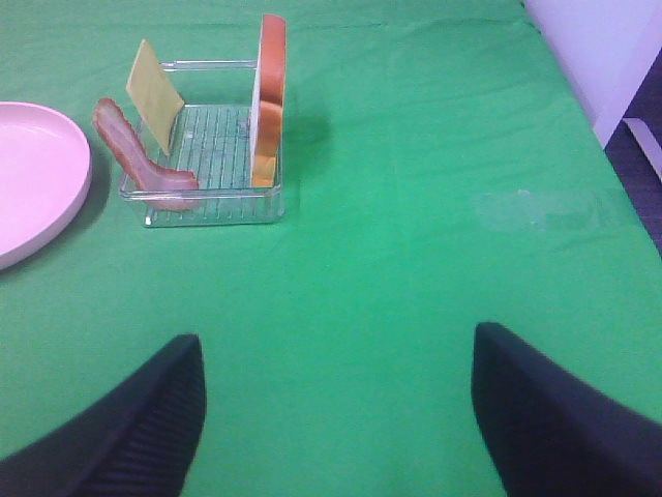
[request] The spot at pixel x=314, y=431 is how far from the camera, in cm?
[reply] 35.2 centimetres.
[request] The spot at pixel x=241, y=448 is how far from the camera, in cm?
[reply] 34.4 centimetres.
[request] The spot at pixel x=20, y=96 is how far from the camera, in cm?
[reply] 56.7 centimetres.
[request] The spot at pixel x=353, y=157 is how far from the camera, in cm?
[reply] 52.2 centimetres.
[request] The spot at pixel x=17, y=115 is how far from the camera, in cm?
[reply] 51.8 centimetres.
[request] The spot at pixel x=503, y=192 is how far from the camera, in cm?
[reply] 49.7 centimetres.
